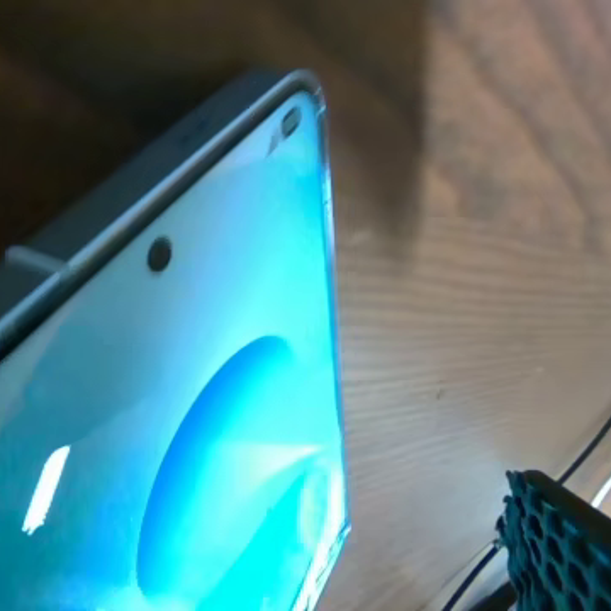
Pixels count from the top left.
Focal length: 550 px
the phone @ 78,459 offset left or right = Left: 1 inch
